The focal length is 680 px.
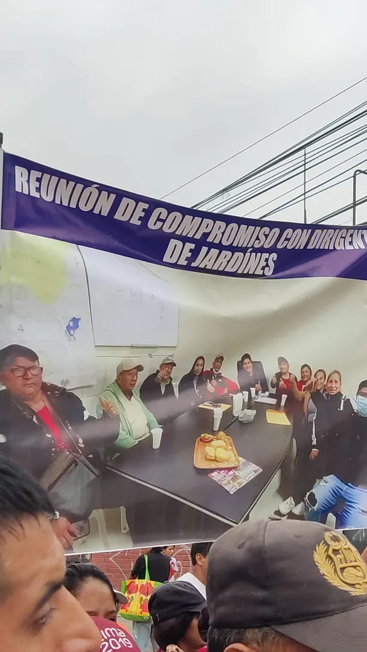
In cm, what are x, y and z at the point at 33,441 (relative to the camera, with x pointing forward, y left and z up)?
(218, 48, -37)

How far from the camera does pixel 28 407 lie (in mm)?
2191

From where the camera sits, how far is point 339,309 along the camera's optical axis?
115 inches

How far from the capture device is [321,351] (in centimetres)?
283

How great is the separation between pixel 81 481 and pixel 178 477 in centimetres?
37

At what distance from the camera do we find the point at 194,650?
246 cm

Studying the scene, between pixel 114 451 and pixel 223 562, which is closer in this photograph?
pixel 223 562

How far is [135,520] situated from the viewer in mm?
2335

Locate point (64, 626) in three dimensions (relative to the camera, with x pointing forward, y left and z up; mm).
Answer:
(820, 145, -365)

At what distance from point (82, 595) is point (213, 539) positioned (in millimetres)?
505

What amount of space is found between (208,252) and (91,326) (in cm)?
60

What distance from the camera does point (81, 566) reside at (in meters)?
2.32

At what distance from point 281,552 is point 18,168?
162 cm

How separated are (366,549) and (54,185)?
167 centimetres

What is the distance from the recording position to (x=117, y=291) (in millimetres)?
2449

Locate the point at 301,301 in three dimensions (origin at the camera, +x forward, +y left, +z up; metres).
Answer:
(2.86, -0.50, 0.10)

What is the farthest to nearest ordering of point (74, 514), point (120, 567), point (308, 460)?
point (120, 567) → point (308, 460) → point (74, 514)

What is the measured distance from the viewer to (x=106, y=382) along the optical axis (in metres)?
2.36

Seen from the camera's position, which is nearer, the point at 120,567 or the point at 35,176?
the point at 35,176

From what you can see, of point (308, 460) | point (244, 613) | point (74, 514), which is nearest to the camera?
point (244, 613)

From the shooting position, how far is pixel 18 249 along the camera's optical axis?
228 cm

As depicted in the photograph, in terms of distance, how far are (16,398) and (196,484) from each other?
0.74 meters

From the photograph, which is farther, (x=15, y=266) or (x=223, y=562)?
(x=15, y=266)
